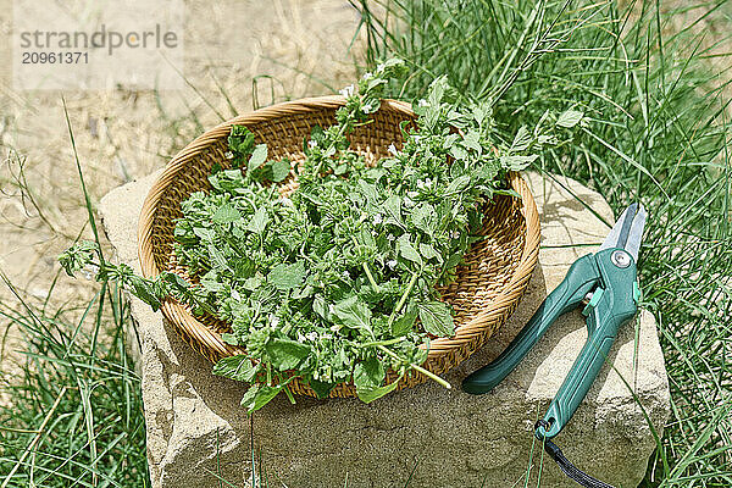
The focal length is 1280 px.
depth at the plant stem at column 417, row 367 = 89.2 cm.
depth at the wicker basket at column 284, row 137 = 112.2 cm.
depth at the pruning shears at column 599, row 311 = 101.0 cm.
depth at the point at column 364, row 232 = 96.5 cm.
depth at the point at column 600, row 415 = 100.4 cm.
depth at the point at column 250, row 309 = 93.8 cm.
